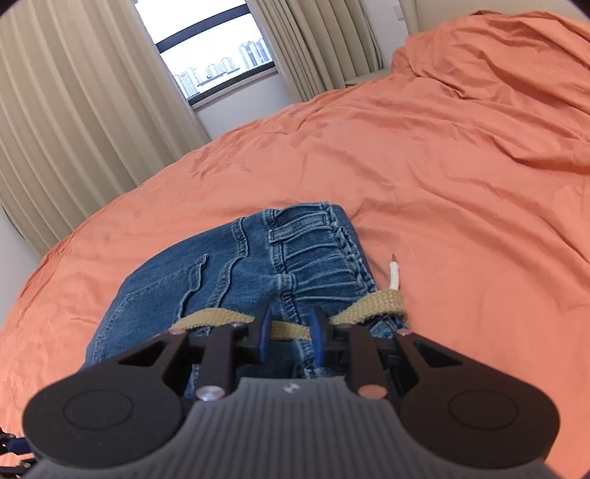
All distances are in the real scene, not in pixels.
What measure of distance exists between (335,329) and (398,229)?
0.157 metres

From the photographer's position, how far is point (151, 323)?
186 millimetres

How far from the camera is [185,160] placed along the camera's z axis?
755mm

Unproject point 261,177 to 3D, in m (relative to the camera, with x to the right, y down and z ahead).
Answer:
(-0.056, -0.109, 0.413)

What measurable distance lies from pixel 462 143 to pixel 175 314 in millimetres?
371

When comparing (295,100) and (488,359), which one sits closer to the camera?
(488,359)

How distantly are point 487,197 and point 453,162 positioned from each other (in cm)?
8.1

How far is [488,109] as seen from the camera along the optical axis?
326mm

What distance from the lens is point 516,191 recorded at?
194 millimetres

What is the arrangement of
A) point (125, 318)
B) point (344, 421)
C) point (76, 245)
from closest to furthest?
point (344, 421) → point (125, 318) → point (76, 245)

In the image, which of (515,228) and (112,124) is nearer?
(515,228)

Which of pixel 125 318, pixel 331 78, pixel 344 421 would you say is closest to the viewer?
pixel 344 421

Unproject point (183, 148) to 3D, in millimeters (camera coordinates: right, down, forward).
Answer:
(-593, -512, 1265)

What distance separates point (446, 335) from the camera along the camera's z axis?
0.143 meters

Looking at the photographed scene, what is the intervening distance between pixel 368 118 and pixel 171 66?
143.1 cm

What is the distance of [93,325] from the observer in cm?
29.4

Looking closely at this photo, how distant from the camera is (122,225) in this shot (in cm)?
54.7

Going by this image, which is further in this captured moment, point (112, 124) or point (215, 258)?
point (112, 124)

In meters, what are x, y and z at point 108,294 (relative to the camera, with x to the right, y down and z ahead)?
(-0.282, 0.071, 0.334)

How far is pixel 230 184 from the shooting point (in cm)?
43.6

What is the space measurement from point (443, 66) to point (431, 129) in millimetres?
333

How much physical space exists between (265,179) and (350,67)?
4.499 feet

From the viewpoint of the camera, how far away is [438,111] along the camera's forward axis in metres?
0.366
